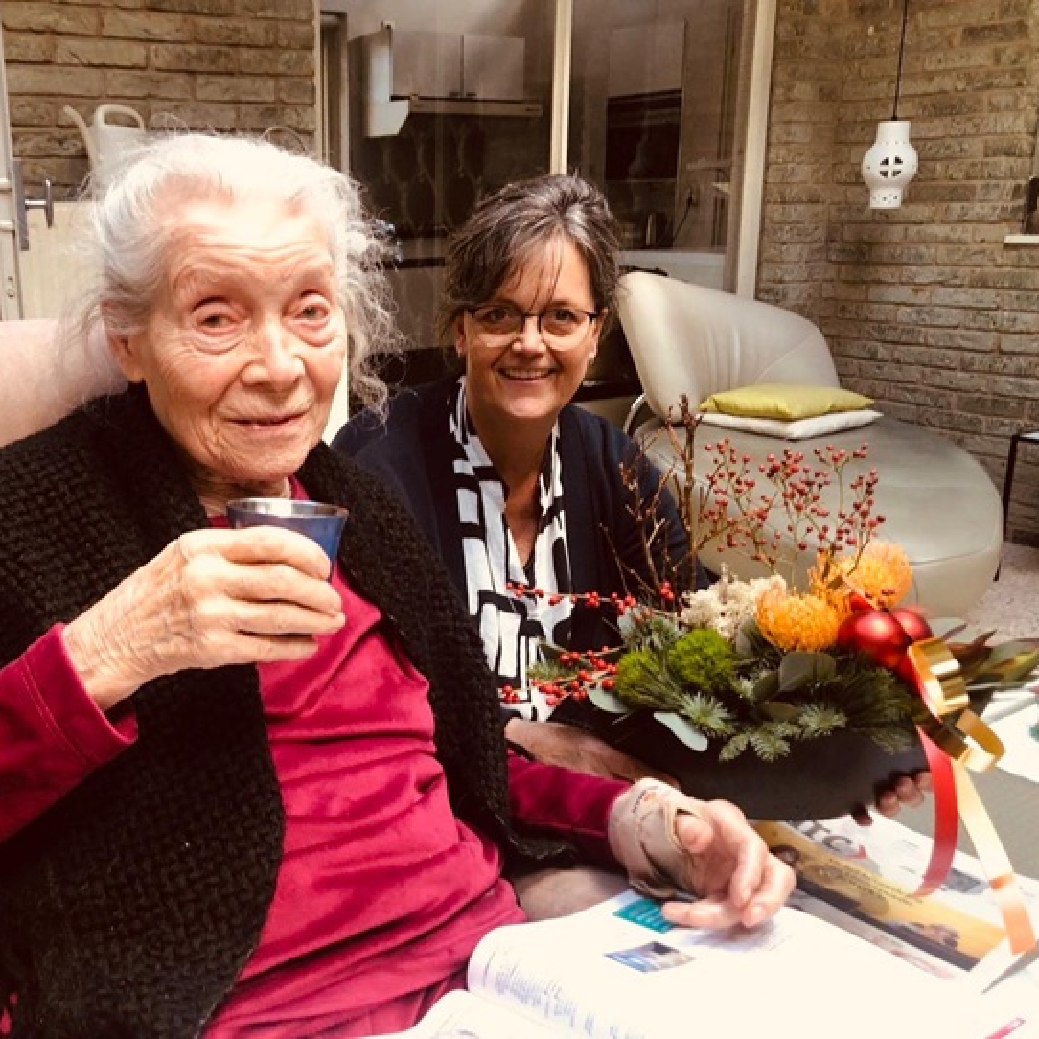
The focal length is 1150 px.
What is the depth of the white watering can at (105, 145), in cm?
332.0
